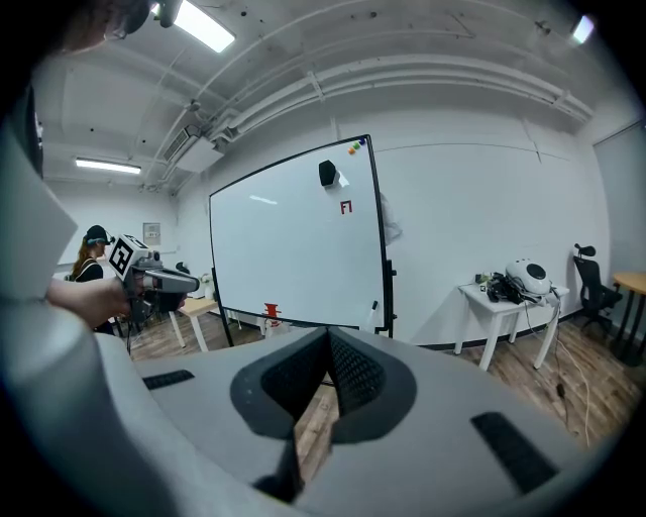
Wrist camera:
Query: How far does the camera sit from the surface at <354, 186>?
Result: 64 centimeters
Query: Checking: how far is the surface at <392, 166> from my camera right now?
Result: 135 centimeters
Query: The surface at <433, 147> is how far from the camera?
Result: 117 centimeters
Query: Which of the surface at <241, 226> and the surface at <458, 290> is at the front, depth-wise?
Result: the surface at <241, 226>
